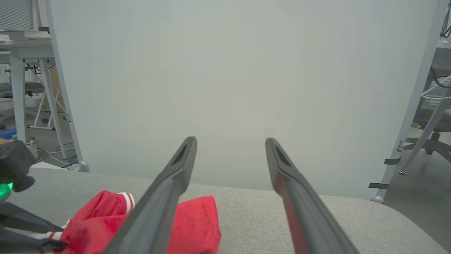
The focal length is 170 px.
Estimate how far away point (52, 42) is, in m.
0.61
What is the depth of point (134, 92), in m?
0.61
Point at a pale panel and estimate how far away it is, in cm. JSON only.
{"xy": [240, 88], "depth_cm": 55.3}
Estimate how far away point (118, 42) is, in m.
0.57
